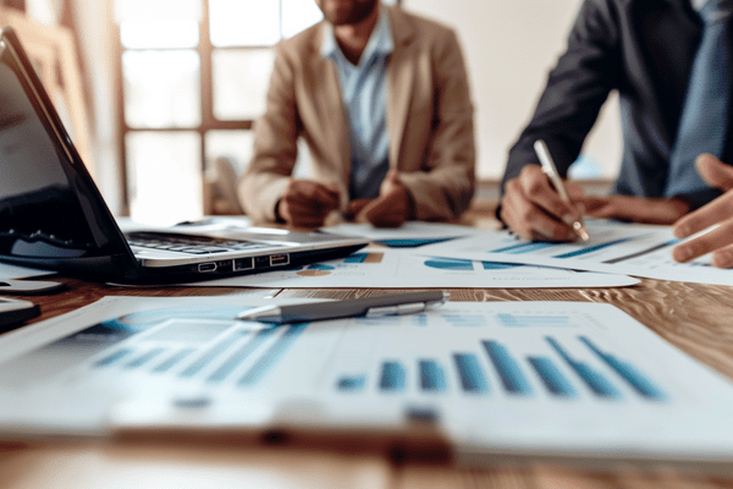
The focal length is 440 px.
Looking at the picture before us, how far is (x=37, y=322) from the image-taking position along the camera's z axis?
24 cm

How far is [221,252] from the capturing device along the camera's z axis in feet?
1.15

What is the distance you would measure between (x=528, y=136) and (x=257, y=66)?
2.64 m

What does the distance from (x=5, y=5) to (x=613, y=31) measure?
124 inches

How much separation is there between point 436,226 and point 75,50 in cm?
321

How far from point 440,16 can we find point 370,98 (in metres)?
1.89

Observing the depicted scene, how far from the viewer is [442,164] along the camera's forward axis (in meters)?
1.10

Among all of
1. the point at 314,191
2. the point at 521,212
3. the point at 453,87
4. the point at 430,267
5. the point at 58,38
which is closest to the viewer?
the point at 430,267

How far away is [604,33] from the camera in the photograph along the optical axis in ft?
3.12

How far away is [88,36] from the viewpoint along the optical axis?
118 inches

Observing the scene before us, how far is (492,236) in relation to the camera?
606 mm

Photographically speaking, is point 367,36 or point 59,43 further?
point 59,43

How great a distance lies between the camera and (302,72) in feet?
3.70

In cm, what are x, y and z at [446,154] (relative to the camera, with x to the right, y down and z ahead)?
(20, -22, 110)

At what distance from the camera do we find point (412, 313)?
0.85 ft

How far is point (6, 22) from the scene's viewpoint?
2041 mm

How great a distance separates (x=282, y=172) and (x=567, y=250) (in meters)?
0.78

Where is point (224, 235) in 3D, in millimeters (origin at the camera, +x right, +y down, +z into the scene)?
(-152, -10, 473)

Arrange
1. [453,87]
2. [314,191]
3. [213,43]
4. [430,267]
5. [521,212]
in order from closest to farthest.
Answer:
[430,267] < [521,212] < [314,191] < [453,87] < [213,43]

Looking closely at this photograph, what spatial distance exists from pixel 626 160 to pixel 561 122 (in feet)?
0.93

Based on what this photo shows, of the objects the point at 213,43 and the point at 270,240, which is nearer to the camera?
the point at 270,240

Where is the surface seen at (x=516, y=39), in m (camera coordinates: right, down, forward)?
(0.91, -1.24, 2.69)

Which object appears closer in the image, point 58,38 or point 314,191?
point 314,191
